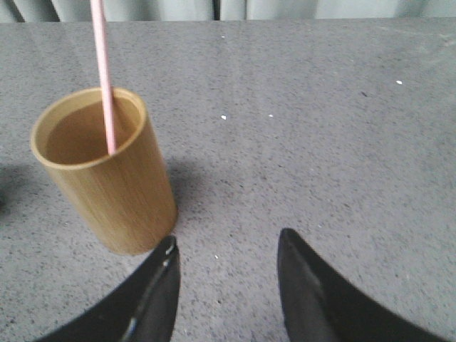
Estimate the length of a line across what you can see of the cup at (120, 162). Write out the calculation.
Real span ≈ 7.4 cm
Edges: (70, 199), (155, 137)
Span in the image = √((155 − 70)² + (199 − 137)²) = 105 px
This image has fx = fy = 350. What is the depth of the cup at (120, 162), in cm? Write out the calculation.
Depth = focal length × real span ÷ span in the image = 350 × 7.4 ÷ 105 = 24.7 cm
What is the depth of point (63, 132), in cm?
27.0
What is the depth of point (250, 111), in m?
0.438
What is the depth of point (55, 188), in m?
0.376
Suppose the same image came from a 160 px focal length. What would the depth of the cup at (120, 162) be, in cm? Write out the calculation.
Depth = focal length × real span ÷ span in the image = 160 × 7.4 ÷ 105 = 11.3 cm
